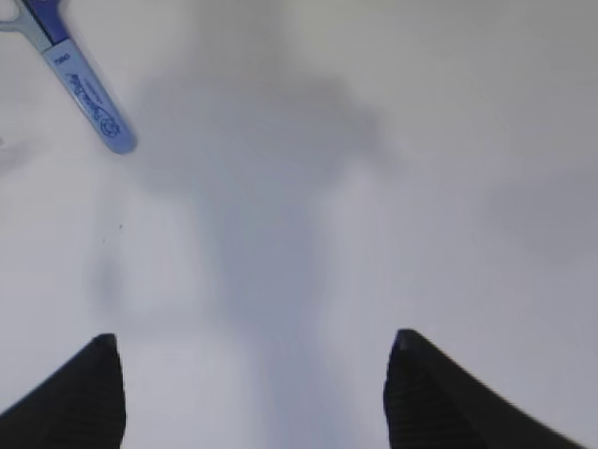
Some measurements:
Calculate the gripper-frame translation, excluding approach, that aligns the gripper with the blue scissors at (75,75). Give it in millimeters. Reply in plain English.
Move the gripper 96 mm to the left and 33 mm up.
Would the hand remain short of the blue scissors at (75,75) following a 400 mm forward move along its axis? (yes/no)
no
